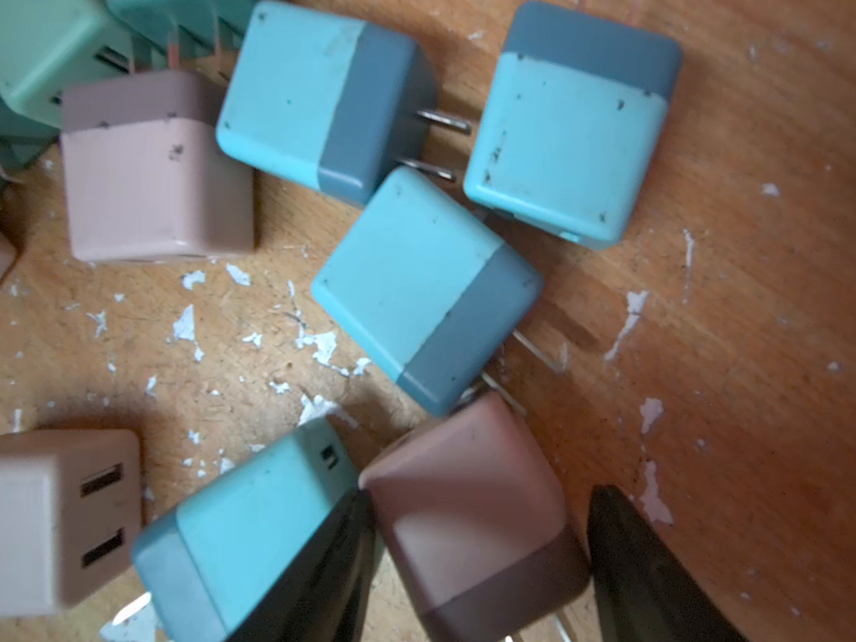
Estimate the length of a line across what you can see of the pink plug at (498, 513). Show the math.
Real span ≈ 3.8 cm
Opposite edges: (396, 568), (559, 481)
Span in the image = √((559 - 396)² + (568 - 481)²) = 185 px
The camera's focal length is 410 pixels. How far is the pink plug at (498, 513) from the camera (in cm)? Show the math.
Depth = focal length · real span / span in the image = 410 · 3.8 / 185 = 8.4 cm
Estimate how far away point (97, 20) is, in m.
0.111
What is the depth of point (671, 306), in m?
0.114
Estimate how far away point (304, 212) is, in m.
0.127
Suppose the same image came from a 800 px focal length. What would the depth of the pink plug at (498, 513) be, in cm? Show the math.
Depth = focal length · real span / span in the image = 800 · 3.8 / 185 = 16.4 cm
